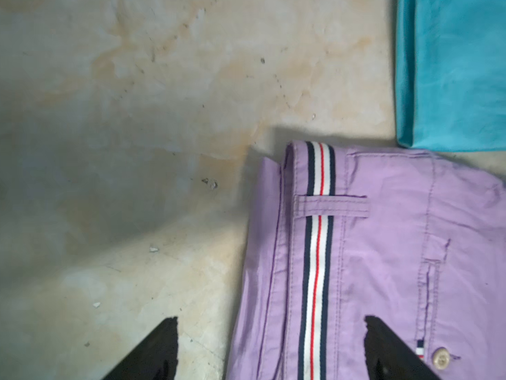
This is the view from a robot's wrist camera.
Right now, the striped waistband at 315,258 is 5.8 cm from the gripper tips.
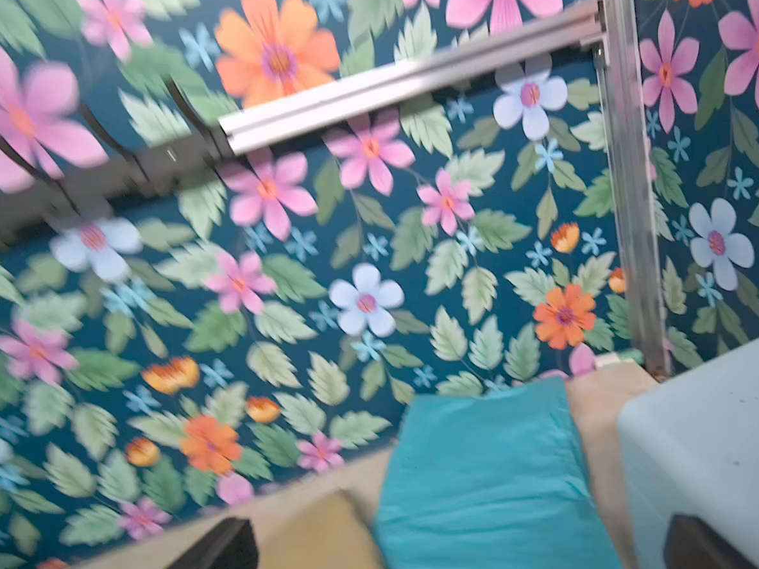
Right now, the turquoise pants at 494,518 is 31.1 cm from the gripper tips.
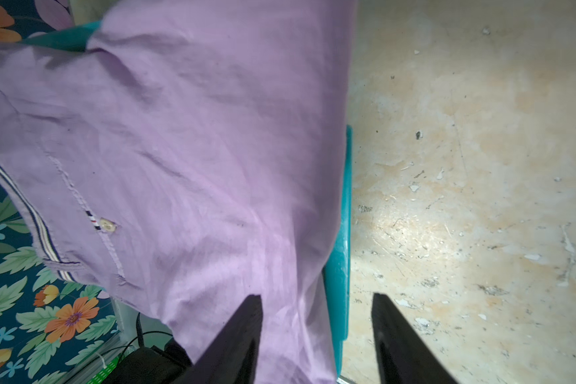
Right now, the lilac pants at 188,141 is 9.6 cm from the gripper tips.
